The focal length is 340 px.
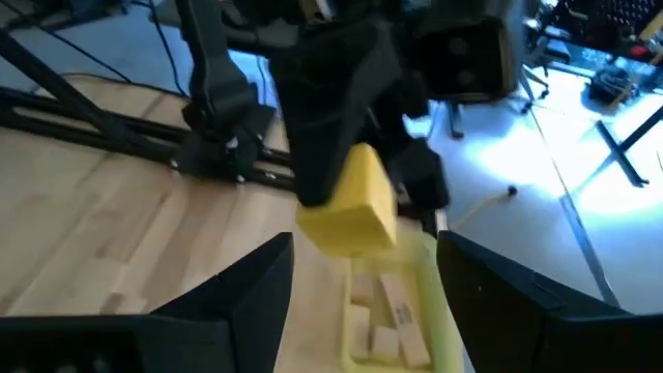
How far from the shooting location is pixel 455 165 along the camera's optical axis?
7.116 feet

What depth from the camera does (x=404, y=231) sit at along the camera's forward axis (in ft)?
1.76

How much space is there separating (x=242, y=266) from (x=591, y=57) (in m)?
4.06

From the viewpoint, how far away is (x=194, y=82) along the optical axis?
44.5 cm

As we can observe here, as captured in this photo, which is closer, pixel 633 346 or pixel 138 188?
pixel 633 346

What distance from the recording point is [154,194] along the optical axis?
1.674ft

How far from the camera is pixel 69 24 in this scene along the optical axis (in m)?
2.28

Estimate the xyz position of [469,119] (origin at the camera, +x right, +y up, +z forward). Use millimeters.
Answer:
(1025, 524, 2587)

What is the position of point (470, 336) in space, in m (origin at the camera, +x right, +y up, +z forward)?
(0.034, -0.038, 0.085)

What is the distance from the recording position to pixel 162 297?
0.41m

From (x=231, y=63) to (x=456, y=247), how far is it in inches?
17.40

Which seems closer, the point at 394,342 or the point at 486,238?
the point at 394,342

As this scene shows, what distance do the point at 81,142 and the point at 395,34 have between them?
58.8 centimetres

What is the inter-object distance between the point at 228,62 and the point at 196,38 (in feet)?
0.16

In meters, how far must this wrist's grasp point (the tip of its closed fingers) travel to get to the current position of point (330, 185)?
0.03

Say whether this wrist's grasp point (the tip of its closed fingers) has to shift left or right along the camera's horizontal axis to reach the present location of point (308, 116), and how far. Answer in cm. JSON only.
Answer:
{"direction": "left", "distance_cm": 2.3}

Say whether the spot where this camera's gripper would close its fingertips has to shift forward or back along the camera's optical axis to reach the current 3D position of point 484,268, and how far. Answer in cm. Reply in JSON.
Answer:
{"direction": "back", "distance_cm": 3.2}

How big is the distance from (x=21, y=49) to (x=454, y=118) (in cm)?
251.3

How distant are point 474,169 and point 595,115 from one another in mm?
1825

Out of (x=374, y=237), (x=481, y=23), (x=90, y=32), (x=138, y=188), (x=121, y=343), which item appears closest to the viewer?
(x=121, y=343)

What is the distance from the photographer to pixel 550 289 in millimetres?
66

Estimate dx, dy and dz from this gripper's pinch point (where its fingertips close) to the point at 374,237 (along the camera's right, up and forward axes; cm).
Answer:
(0.4, 0.0, 1.7)

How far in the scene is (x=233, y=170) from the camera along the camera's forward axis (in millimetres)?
536

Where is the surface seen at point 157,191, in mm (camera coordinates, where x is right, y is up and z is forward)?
(-276, -6, 514)

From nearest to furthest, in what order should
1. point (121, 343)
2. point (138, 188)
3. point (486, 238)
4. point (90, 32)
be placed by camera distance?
point (121, 343), point (138, 188), point (486, 238), point (90, 32)

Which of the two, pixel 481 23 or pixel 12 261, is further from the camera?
pixel 12 261

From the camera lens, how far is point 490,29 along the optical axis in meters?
0.16
